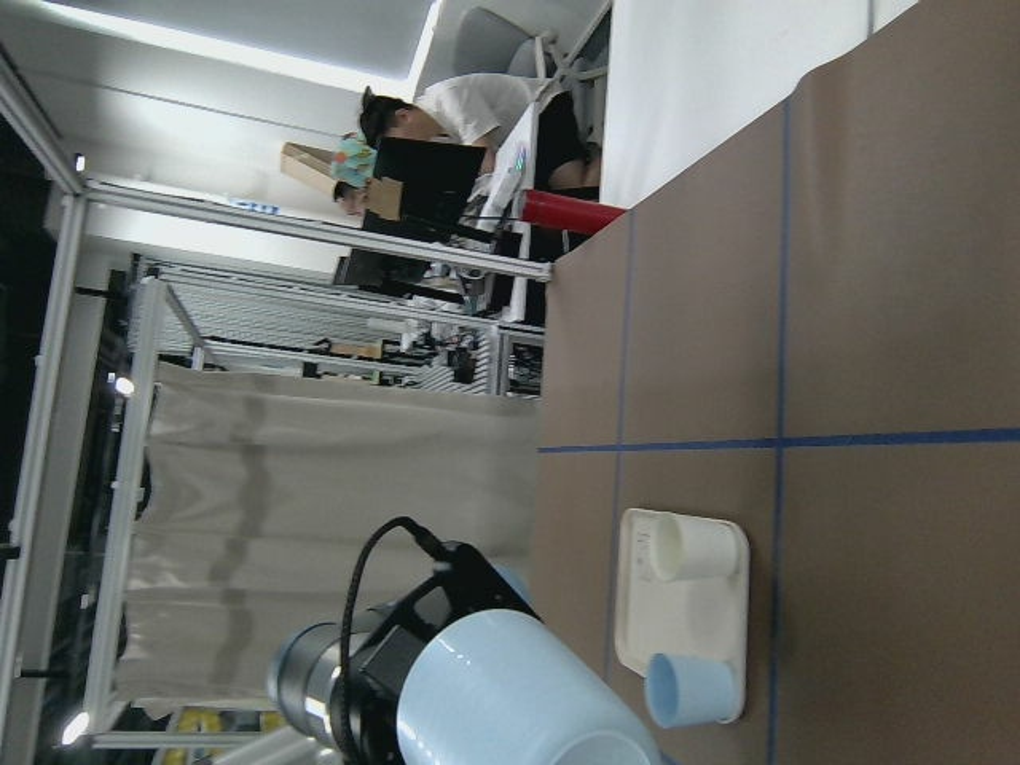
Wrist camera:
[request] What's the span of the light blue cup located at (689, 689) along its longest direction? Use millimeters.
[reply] The overall length of the light blue cup located at (689, 689) works out to 97 mm.
